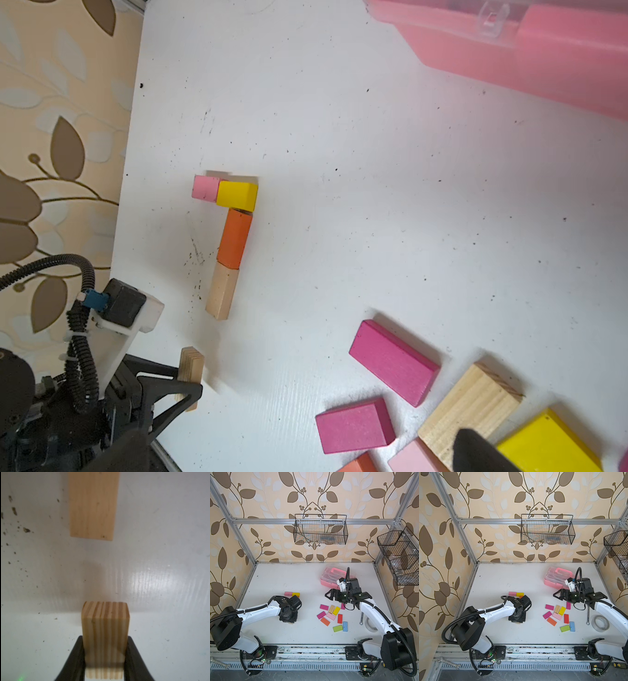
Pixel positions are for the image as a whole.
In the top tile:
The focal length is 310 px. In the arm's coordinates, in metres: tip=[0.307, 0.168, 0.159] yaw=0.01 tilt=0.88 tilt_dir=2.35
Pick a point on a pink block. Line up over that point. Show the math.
Pink block: at (204, 186)
Going straight down, the gripper lands at: (439, 379)
Offset right in the image ≈ -0.271 m
Offset up in the image ≈ 0.190 m
Image right, in the arm's axes = (cos(yaw), sin(yaw)) = (cos(0.01), sin(0.01)) = (1.000, 0.010)
Image up, in the arm's axes = (-sin(yaw), cos(yaw)) = (-0.010, 1.000)
Move = offset right * image right + offset up * image up = -0.271 * (1.000, 0.010) + 0.190 * (-0.010, 1.000) = (-0.273, 0.187) m
Target = tip + move = (0.307, 0.168) + (-0.273, 0.187) = (0.034, 0.355) m
Distance to move = sqrt((-0.273)^2 + 0.187^2) = 0.331 m
Lined up to begin with (within 0.02 m)? 0.331 >= 0.02, so no
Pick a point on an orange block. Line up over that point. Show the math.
Orange block: at (237, 230)
Going straight down, the gripper lands at: (439, 379)
Offset right in the image ≈ -0.204 m
Offset up in the image ≈ 0.125 m
Image right, in the arm's axes = (cos(yaw), sin(yaw)) = (cos(0.01), sin(0.01)) = (1.000, 0.010)
Image up, in the arm's axes = (-sin(yaw), cos(yaw)) = (-0.010, 1.000)
Move = offset right * image right + offset up * image up = -0.204 * (1.000, 0.010) + 0.125 * (-0.010, 1.000) = (-0.205, 0.123) m
Target = tip + move = (0.307, 0.168) + (-0.205, 0.123) = (0.102, 0.291) m
Distance to move = sqrt((-0.205)^2 + 0.123^2) = 0.239 m
Lined up to begin with (within 0.02 m)? 0.239 >= 0.02, so no
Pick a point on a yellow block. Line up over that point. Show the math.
Yellow block: at (238, 194)
Going straight down, the gripper lands at: (439, 379)
Offset right in the image ≈ -0.201 m
Offset up in the image ≈ 0.163 m
Image right, in the arm's axes = (cos(yaw), sin(yaw)) = (cos(0.01), sin(0.01)) = (1.000, 0.010)
Image up, in the arm's axes = (-sin(yaw), cos(yaw)) = (-0.010, 1.000)
Move = offset right * image right + offset up * image up = -0.201 * (1.000, 0.010) + 0.163 * (-0.010, 1.000) = (-0.203, 0.161) m
Target = tip + move = (0.307, 0.168) + (-0.203, 0.161) = (0.104, 0.329) m
Distance to move = sqrt((-0.203)^2 + 0.161^2) = 0.259 m
Lined up to begin with (within 0.02 m)? 0.259 >= 0.02, so no
